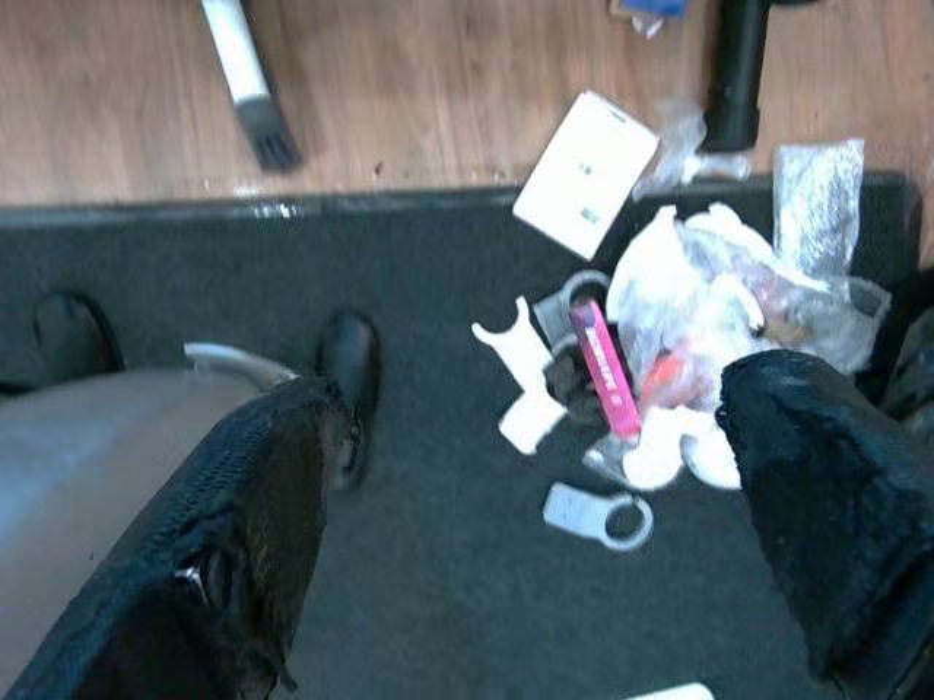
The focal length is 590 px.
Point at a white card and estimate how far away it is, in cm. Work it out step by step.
Position in the image: (572, 197)
Edges: (549, 237), (622, 113)
Apparent span = sqrt((622 - 549)^2 + (237 - 113)^2) = 144 px
True span ≈ 15.3 cm
Depth = focal length * true span / apparent span = 590 * 15.3 / 144 = 62.7 cm
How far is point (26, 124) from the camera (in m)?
0.602
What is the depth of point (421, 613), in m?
0.734
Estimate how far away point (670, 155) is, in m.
0.631
